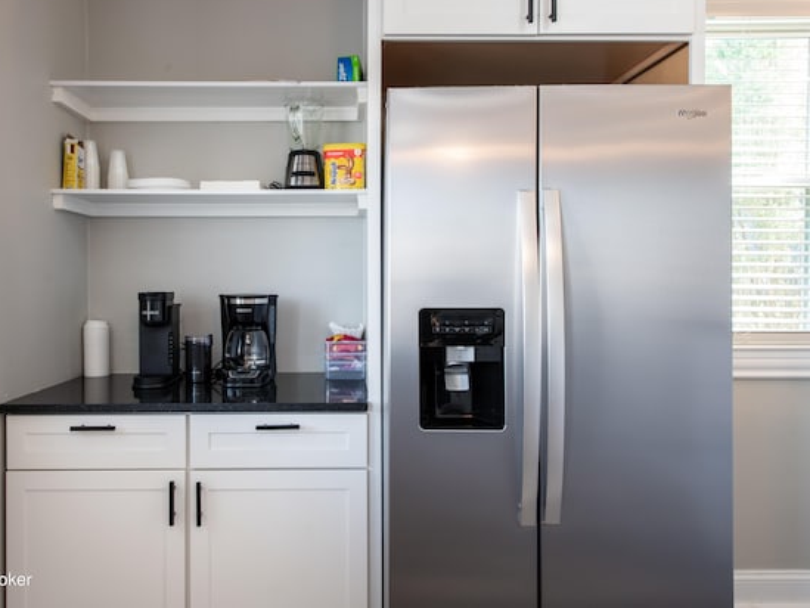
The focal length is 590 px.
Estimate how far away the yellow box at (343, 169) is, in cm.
201.4
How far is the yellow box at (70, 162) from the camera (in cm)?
208.2
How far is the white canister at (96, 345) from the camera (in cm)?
224.2
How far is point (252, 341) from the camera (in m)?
2.107
